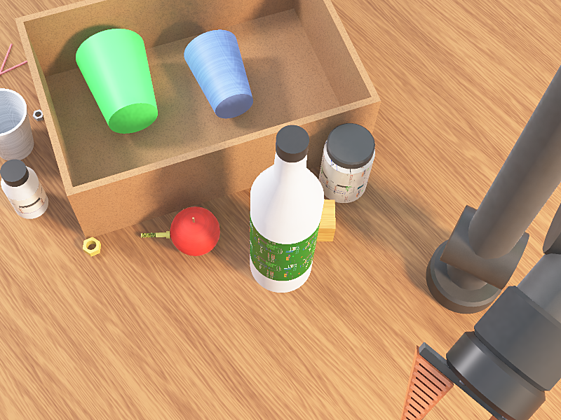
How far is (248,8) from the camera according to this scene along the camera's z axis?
113.2 cm

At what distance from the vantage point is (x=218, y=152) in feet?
3.062

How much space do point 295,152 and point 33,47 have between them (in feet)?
1.599

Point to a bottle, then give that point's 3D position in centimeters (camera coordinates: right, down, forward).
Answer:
(23, 189), at (-30.2, -2.4, 95.5)

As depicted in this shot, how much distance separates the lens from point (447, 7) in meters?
1.183

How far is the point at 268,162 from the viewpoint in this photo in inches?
39.43

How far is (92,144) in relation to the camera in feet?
3.479

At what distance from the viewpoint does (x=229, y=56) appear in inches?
41.23

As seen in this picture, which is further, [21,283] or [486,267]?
[21,283]

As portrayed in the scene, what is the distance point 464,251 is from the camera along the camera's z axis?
0.879 metres

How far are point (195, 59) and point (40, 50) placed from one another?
0.202 m

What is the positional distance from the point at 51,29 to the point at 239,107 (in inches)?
10.09

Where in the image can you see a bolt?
(157, 234)

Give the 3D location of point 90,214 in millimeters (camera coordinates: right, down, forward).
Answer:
(-223, 5, 953)

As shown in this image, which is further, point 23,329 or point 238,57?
point 238,57

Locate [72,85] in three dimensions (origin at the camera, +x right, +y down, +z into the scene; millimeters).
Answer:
(-281, -168, 1099)

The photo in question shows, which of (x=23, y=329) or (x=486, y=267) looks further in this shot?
(x=23, y=329)

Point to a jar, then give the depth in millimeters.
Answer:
[346,162], 946 millimeters

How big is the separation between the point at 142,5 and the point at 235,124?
19.5 cm

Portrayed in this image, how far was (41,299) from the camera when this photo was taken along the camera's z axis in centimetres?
97.0
